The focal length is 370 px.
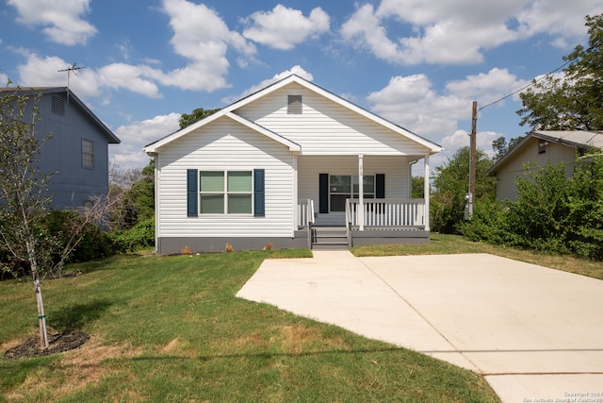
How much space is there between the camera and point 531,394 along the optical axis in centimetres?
312

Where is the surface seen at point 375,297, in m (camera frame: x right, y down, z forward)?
(1.23, 1.60, 6.17)

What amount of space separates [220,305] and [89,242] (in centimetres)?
793

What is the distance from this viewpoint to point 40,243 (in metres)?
5.12

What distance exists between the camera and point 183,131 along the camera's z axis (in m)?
12.0

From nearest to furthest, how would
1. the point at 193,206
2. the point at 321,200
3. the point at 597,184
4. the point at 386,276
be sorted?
the point at 386,276
the point at 597,184
the point at 193,206
the point at 321,200

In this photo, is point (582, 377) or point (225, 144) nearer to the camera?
point (582, 377)

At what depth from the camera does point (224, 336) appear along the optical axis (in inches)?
172

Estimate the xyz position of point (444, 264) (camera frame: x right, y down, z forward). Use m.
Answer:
(3.55, 1.57, 9.24)

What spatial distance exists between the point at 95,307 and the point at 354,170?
1082 centimetres

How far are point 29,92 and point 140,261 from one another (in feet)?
28.2

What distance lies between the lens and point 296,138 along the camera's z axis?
13008 mm

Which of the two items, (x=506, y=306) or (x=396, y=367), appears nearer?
(x=396, y=367)

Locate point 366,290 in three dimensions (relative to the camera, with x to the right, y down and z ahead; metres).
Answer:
(1.18, 1.60, 6.69)

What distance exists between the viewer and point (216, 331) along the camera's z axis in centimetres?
451

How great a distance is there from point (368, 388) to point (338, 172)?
12.0 meters

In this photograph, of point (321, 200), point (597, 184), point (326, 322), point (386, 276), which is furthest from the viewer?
point (321, 200)

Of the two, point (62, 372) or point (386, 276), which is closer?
point (62, 372)

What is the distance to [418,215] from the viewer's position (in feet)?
42.2

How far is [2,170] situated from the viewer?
4.32 m

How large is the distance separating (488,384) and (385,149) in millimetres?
10360

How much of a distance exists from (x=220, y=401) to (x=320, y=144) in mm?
10671

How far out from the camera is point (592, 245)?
32.7 ft
